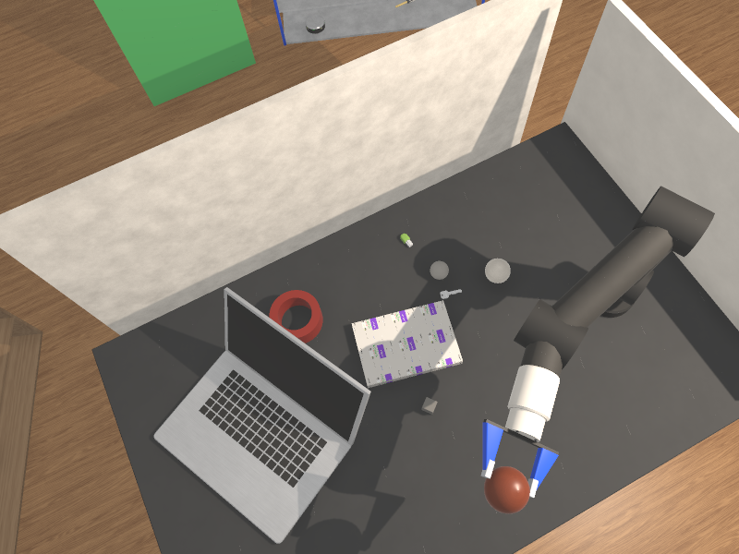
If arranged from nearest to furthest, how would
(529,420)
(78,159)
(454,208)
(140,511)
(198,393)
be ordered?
(529,420), (198,393), (454,208), (140,511), (78,159)

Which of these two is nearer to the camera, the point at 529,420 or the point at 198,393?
the point at 529,420

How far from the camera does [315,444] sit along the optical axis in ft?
4.07

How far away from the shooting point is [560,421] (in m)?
1.25

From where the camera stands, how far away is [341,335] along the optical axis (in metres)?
1.35

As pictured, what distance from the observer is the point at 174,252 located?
1.47 m

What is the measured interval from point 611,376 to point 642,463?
0.599 ft

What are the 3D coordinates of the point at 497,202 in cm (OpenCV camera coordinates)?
(31.2, -18.1, 146.4)

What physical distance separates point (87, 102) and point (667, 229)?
2.43 m

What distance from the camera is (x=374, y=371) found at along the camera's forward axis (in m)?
1.29

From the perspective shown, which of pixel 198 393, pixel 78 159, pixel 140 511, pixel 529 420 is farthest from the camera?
pixel 78 159

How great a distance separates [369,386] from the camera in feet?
4.21

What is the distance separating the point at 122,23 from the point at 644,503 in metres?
2.38

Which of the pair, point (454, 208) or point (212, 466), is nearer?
point (212, 466)

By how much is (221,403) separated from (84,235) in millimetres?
454

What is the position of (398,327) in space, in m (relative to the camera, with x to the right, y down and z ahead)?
(0.064, 0.111, 1.326)

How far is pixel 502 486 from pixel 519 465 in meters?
0.35

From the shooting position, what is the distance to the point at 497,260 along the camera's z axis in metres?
1.34

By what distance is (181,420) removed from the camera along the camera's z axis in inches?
50.21

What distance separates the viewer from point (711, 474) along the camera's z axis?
1860mm

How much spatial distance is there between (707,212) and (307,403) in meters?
0.81

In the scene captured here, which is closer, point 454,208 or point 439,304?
point 439,304

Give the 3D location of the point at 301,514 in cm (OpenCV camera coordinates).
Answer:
(-13.5, 47.2, 119.3)
